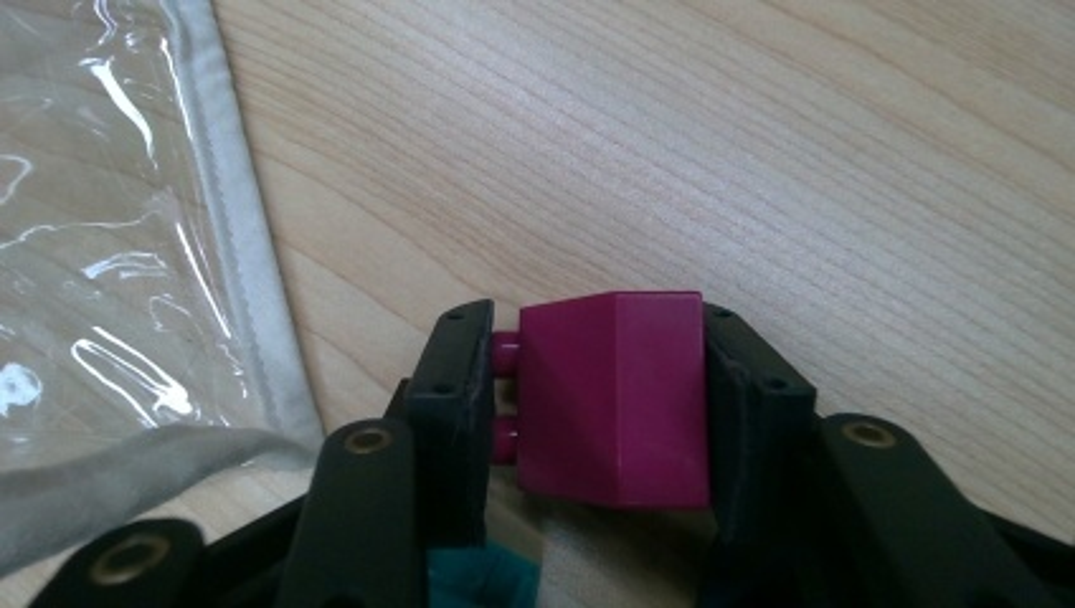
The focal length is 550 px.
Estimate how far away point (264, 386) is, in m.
0.113
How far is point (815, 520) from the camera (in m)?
0.062
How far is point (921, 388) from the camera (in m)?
0.107
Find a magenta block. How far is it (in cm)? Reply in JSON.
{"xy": [607, 361], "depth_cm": 7.7}
